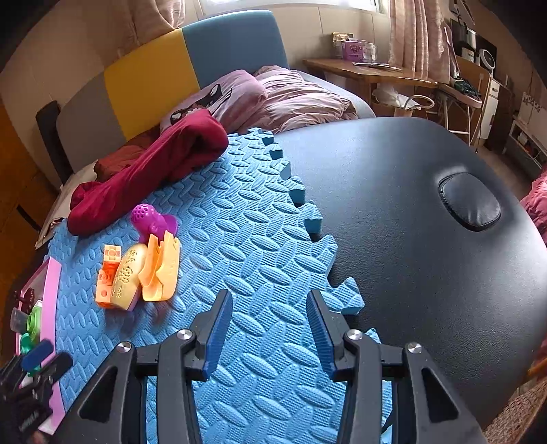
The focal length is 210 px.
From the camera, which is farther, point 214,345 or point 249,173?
point 249,173

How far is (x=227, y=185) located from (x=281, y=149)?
10.1 centimetres

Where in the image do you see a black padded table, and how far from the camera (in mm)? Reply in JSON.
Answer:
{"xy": [410, 205], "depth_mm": 211}

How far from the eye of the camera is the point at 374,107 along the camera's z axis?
2.299 feet

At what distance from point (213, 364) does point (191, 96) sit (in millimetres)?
817

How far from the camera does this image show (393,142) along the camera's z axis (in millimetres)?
290

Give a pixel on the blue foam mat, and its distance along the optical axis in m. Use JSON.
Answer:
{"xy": [256, 239], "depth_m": 0.196}

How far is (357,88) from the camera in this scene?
23.40 inches

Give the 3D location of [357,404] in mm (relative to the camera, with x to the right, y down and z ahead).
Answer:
(26, 48, 43)

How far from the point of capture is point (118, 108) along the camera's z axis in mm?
569

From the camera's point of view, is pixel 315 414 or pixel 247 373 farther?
pixel 247 373

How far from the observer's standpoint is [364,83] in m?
0.554

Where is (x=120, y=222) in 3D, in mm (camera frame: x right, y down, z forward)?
(-221, -23, 255)

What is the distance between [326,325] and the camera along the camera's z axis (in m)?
0.084

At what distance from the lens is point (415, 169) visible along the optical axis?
0.815ft

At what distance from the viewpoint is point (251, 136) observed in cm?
32.0

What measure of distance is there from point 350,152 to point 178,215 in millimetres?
255

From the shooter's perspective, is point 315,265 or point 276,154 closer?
point 315,265
